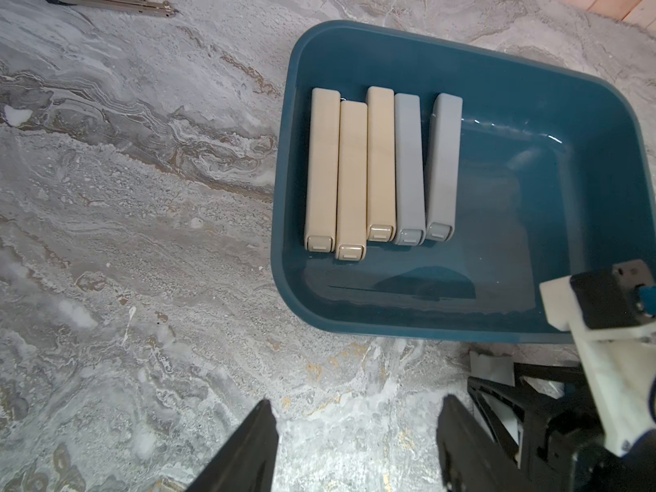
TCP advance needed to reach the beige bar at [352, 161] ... 7.7 in
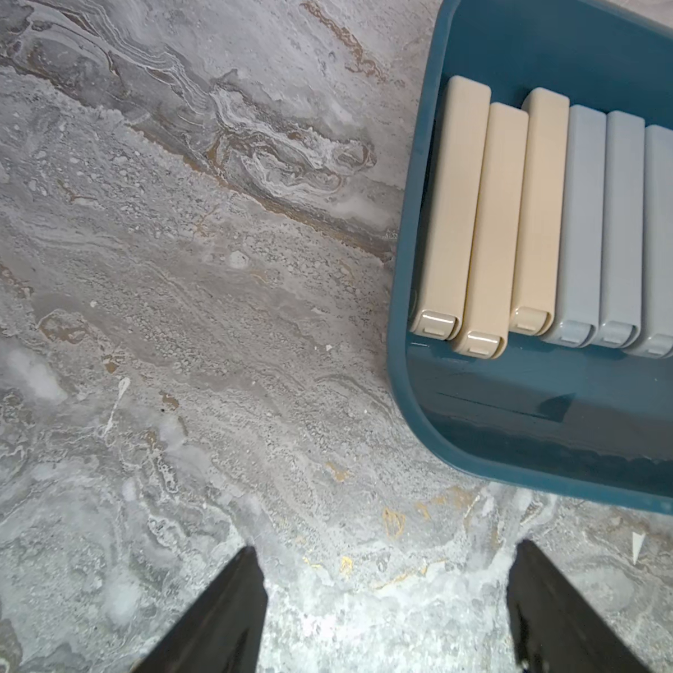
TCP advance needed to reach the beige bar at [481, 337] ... 4.8 in
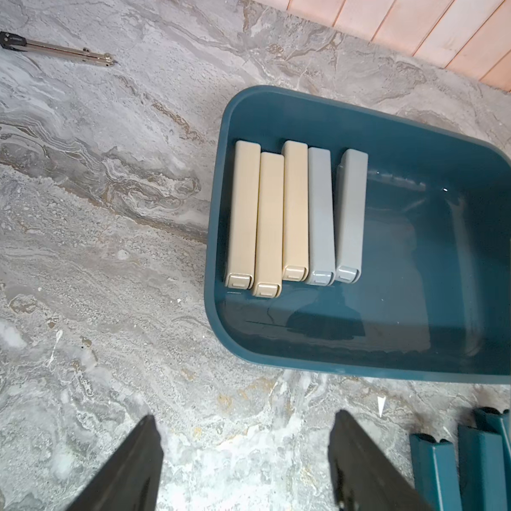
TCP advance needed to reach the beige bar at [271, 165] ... 9.6 in
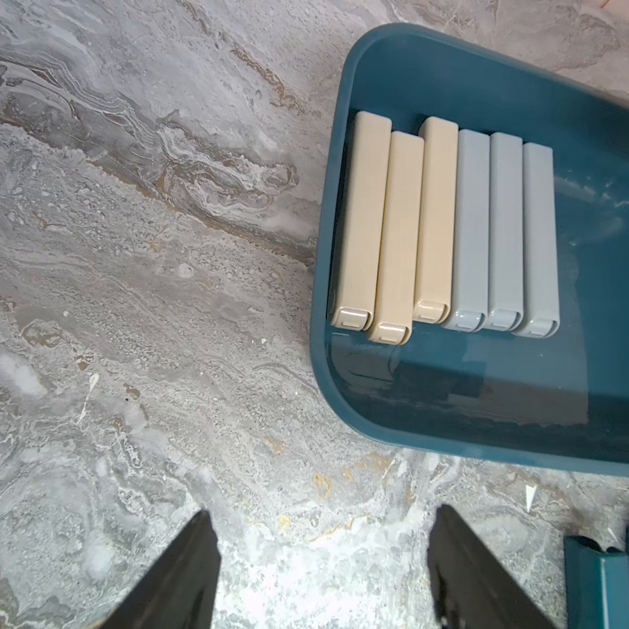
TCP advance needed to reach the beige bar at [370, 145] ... 8.1 in
